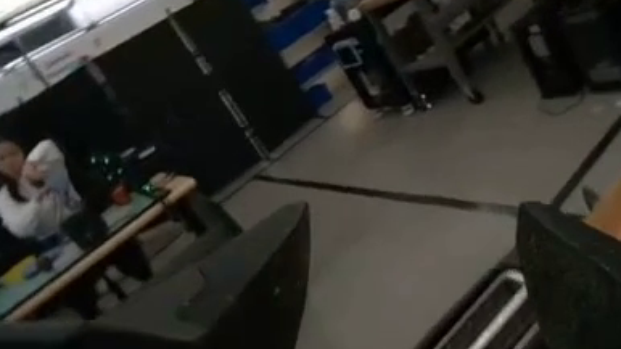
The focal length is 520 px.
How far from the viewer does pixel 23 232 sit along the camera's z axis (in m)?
2.923

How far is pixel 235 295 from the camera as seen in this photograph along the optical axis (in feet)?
0.226

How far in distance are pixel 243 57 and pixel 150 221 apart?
2.635 metres

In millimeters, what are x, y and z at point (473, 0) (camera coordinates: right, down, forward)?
(1235, -1315, 3742)

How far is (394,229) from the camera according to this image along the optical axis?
9.093 ft

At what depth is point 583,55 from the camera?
9.151ft

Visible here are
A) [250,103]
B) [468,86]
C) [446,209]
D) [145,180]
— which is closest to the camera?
[446,209]

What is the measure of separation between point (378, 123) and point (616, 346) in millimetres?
4366

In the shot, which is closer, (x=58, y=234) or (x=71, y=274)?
(x=71, y=274)

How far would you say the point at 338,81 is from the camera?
543.8 centimetres

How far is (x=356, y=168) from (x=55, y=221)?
190.0 centimetres

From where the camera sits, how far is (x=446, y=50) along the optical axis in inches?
138.09

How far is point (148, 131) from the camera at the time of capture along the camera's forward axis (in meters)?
4.453

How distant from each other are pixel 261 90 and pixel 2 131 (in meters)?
2.144

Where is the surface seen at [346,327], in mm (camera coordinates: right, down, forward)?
(164, 658, 2298)

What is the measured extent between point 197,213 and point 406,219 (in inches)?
42.73

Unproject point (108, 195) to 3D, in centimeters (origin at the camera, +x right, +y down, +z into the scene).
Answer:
(-105.6, 10.4, 292.2)

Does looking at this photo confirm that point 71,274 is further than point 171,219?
No

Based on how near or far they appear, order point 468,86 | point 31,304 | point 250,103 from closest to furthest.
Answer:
point 31,304, point 468,86, point 250,103

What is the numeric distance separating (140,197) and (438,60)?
2.167 m

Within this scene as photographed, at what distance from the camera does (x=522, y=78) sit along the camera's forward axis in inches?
137.29

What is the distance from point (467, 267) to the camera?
2.164 m
